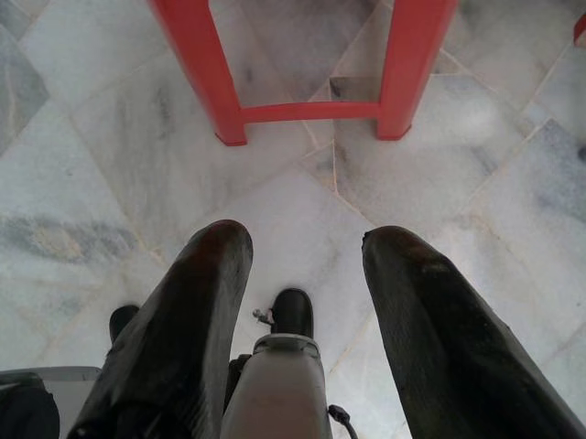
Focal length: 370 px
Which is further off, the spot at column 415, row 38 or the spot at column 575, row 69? spot at column 575, row 69
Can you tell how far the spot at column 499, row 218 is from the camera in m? 0.626
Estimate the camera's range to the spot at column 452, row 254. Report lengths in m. 0.629
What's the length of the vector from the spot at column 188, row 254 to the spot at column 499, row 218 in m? 0.663
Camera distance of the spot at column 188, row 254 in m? 0.080
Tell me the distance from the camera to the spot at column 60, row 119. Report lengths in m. 0.688
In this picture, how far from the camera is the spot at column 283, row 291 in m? 0.638
